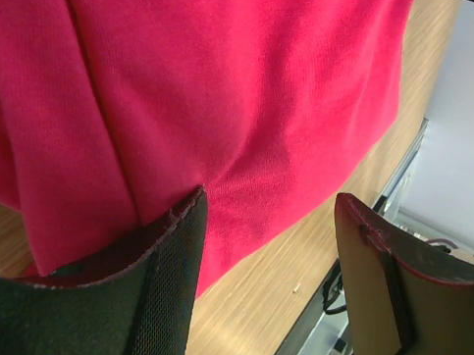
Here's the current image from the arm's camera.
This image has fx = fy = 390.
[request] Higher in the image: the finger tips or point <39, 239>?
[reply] the finger tips
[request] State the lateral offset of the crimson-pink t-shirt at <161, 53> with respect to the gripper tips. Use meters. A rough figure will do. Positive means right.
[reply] -0.03
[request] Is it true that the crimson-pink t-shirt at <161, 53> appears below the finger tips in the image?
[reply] no
